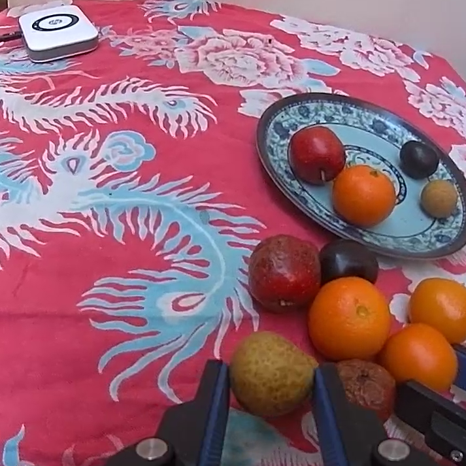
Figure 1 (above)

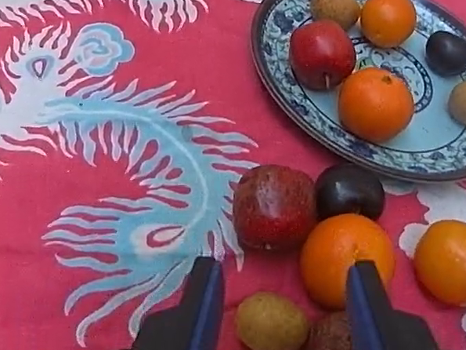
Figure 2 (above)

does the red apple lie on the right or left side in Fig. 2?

right

